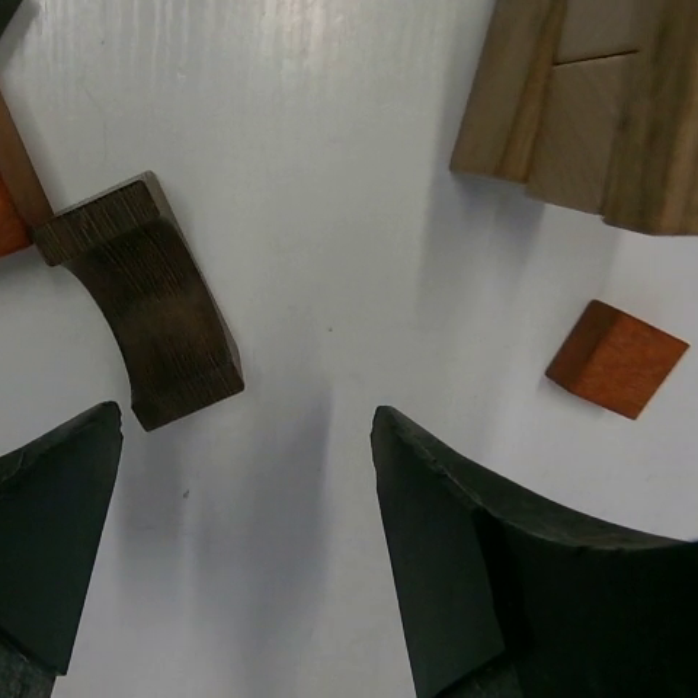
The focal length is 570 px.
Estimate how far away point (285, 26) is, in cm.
14.7
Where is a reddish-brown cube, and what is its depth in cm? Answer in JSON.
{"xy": [612, 362], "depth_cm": 17.9}
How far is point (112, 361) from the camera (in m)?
0.176
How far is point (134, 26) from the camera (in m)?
0.144
